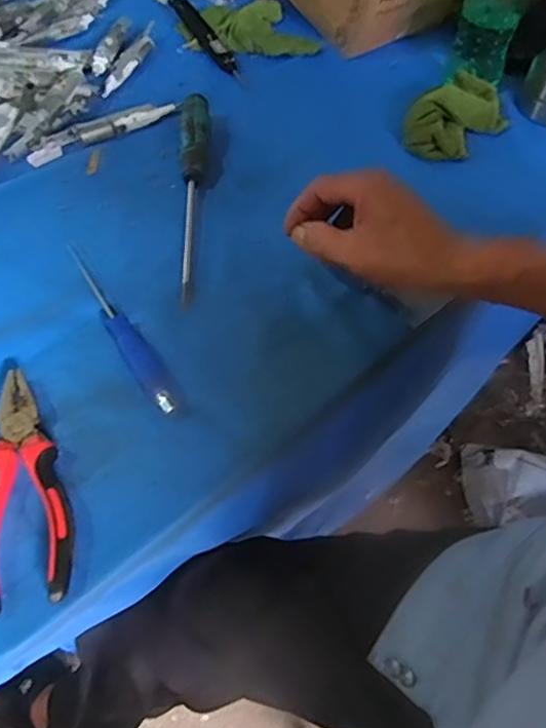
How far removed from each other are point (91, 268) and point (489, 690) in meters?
0.43

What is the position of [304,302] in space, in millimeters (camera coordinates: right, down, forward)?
(25, -50, 494)

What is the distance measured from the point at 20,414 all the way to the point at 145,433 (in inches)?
3.35

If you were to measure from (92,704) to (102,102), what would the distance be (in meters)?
0.67

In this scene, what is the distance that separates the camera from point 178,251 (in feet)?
1.69

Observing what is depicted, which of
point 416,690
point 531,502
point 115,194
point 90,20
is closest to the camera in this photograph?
point 416,690

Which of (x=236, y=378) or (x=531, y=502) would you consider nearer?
(x=236, y=378)

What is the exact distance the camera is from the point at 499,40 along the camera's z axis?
60.2 centimetres

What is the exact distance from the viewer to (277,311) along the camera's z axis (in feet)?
1.60

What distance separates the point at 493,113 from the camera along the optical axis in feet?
2.00

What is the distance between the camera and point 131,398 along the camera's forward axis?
1.416 feet

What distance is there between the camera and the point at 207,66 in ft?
2.19

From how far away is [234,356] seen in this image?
1.500 ft

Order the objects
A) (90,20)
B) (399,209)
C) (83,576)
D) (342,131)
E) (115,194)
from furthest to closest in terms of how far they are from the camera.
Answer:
1. (90,20)
2. (342,131)
3. (115,194)
4. (399,209)
5. (83,576)

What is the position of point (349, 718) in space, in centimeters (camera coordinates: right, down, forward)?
(6.0, 27.9, 48.0)

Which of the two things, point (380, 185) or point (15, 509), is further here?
point (380, 185)

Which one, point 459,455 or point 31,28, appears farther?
point 459,455

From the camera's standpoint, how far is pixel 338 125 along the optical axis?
0.62 metres

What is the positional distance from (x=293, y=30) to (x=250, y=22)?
0.07m

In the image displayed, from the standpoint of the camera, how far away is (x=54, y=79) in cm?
61.0

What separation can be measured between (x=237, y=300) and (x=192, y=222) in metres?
0.10

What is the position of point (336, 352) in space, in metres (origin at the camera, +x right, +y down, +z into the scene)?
(0.049, -0.009, 0.471)

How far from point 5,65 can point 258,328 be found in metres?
0.40
